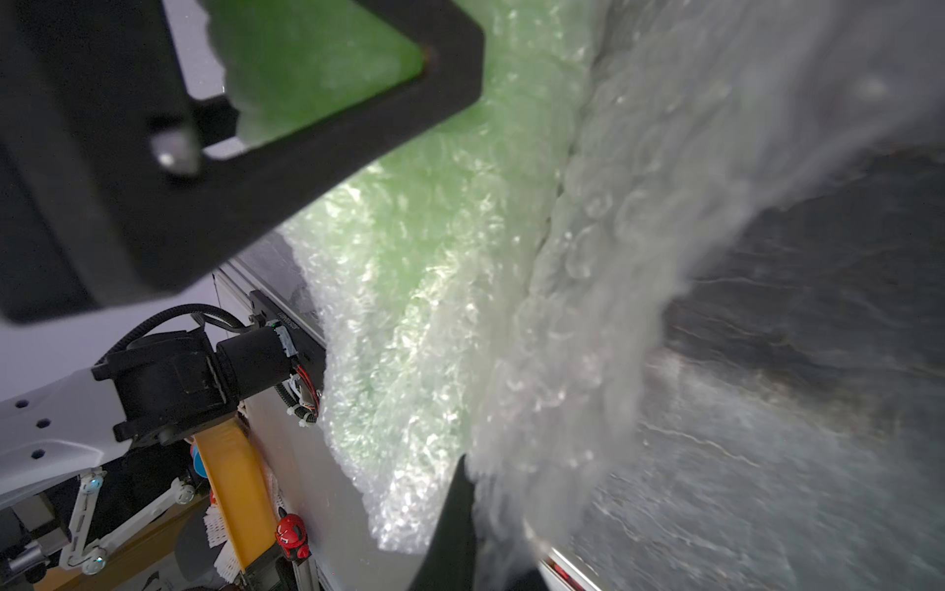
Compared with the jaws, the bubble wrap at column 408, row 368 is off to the left.
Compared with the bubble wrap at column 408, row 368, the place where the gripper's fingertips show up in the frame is lower.
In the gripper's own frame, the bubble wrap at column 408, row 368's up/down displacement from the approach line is 1.7 cm up.
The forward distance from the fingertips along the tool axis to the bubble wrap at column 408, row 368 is 2.4 cm.
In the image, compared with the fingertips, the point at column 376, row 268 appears higher.
